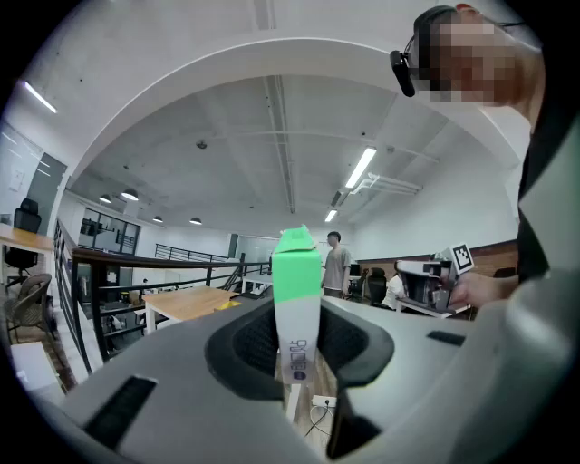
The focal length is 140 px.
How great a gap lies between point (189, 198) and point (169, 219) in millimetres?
2649

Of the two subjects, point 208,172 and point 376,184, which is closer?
point 376,184

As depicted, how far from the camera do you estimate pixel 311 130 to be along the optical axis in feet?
7.19

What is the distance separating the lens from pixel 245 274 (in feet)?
10.05

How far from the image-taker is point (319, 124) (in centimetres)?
205.4

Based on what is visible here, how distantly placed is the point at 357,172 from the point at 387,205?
1987mm

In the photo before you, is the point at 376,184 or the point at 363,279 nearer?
the point at 376,184

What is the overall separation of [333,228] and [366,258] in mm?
2068

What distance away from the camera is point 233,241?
21.340 feet

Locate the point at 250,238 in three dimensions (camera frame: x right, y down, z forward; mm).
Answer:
(-2179, 414, 6942)

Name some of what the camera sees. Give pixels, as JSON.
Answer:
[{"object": "green-and-white bandage box", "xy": [297, 273]}]

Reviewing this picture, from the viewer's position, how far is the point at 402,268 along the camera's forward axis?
0.834ft

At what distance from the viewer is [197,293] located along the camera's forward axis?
3.724 feet

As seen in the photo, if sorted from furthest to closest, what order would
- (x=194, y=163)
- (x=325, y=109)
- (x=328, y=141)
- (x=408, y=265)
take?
(x=194, y=163) → (x=328, y=141) → (x=325, y=109) → (x=408, y=265)

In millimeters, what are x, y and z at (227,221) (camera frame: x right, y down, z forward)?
(-3264, -465, 6441)

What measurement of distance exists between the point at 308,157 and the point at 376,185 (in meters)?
1.61

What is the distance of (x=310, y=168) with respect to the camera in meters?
3.26

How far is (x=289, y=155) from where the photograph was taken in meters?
2.79
